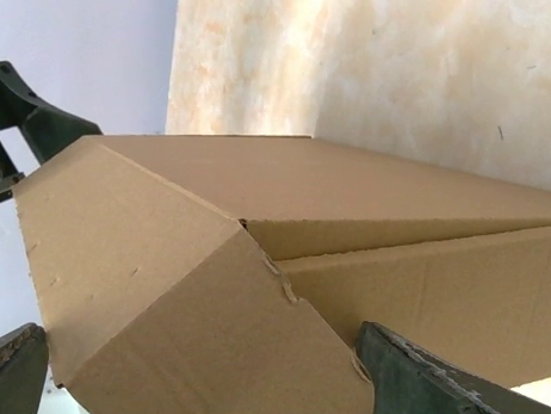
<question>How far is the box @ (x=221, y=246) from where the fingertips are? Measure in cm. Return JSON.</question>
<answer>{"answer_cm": 3.0}</answer>
